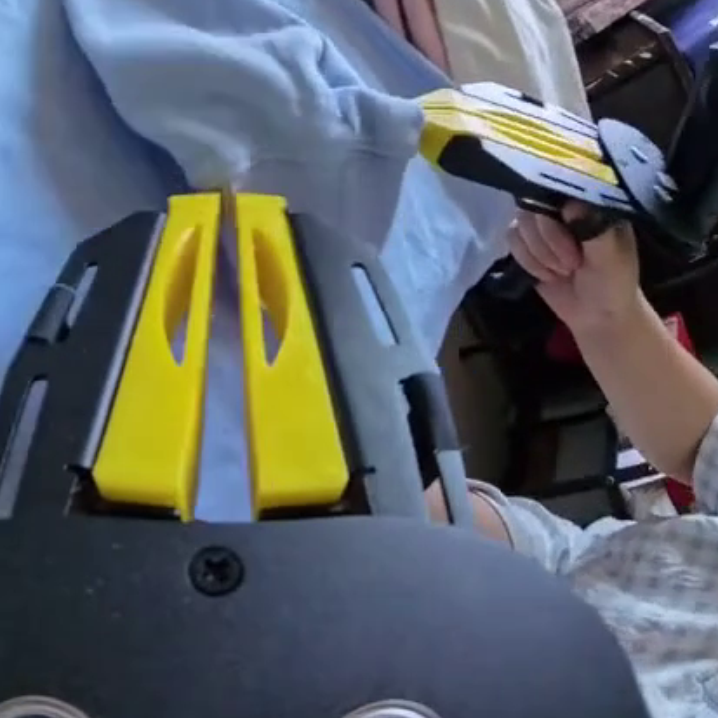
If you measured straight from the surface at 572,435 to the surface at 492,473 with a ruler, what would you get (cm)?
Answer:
roughly 26.4 centimetres
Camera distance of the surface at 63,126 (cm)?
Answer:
roughly 14.7 centimetres
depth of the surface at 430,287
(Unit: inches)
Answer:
roughly 13.6 inches
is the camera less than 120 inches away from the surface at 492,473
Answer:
yes
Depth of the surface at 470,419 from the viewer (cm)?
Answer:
roughly 148.4 centimetres
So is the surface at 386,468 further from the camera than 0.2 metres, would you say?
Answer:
no
